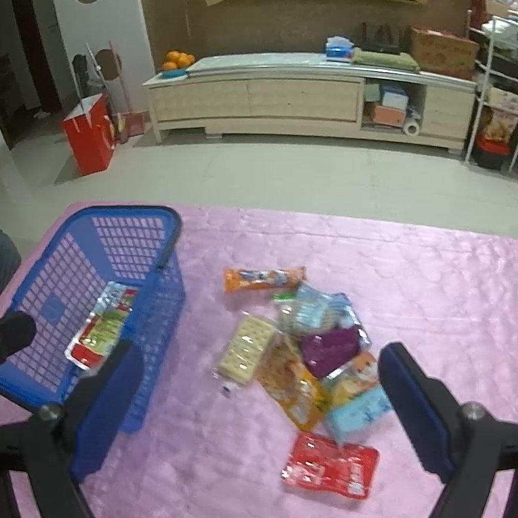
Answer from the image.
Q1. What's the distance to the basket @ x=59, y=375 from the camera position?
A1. 0.346m

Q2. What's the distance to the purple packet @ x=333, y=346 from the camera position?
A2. 0.329m

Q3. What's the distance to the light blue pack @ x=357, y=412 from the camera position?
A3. 0.281m

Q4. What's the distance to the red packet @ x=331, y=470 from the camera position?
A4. 0.266m

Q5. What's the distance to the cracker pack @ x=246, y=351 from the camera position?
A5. 0.361m

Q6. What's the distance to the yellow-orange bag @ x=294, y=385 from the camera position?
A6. 0.312m

